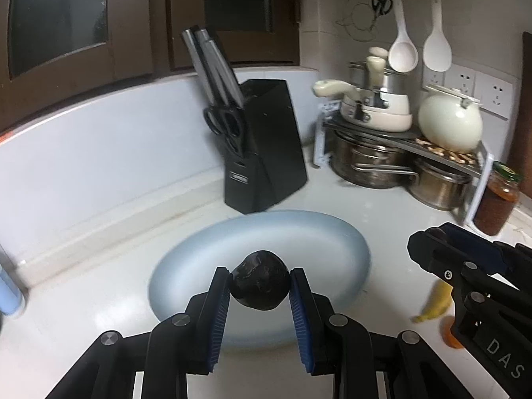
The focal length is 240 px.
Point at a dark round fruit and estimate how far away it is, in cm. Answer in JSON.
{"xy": [259, 285], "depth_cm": 10.8}
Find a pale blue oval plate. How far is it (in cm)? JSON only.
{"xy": [301, 244], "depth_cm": 36.8}
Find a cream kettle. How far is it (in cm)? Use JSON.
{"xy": [450, 126], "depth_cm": 34.7}
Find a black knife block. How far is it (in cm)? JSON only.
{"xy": [262, 165], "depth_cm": 39.4}
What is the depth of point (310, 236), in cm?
38.2
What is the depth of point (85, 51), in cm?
24.2
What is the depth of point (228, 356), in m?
0.228
